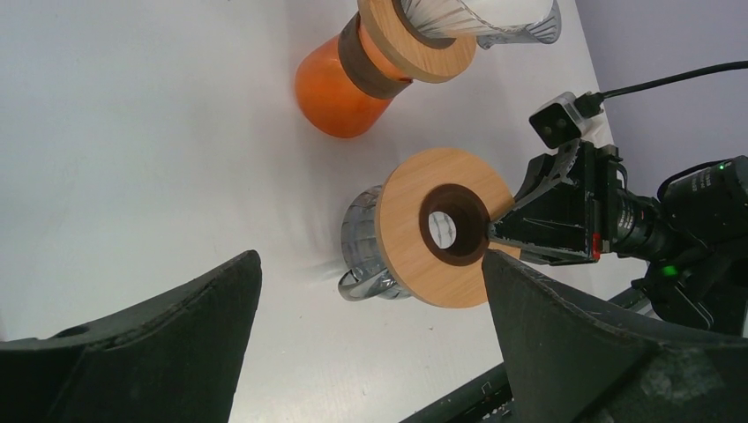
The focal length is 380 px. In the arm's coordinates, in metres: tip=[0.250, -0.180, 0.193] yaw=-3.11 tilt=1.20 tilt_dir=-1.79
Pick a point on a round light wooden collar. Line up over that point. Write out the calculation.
Round light wooden collar: pixel (443, 178)
Going straight down, the gripper lands at: (246, 282)
Gap right in the picture ~ 0.111 m
Gap up in the picture ~ 0.077 m
Picture right, in the arm's axes = (cos(yaw), sin(yaw)) = (cos(-3.11), sin(-3.11)) = (-1.000, -0.032)
Picture up, in the arm's axes = (-sin(yaw), cos(yaw)) = (0.032, -1.000)
Move = gap right * picture right + gap up * picture up = 0.111 * (-1.000, -0.032) + 0.077 * (0.032, -1.000) = (-0.109, -0.081) m
Goal = tip + move = (0.250, -0.180) + (-0.109, -0.081) = (0.141, -0.261) m
Length of the move = sqrt((-0.109)**2 + (-0.081)**2) = 0.136 m
Lined up already (within 0.02 m)? 0.136 >= 0.02, so no
